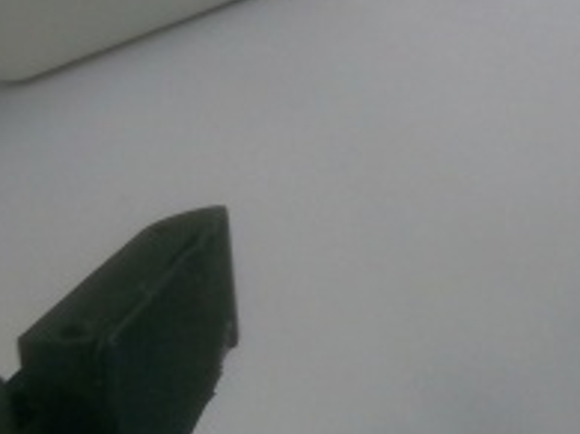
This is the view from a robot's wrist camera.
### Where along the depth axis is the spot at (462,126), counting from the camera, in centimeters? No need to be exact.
28cm

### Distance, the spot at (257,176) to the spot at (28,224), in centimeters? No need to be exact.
9cm

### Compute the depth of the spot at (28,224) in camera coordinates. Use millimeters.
288mm

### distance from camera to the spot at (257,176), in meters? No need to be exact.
0.28m

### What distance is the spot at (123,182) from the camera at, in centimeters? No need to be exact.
30cm

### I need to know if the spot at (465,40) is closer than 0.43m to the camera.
yes

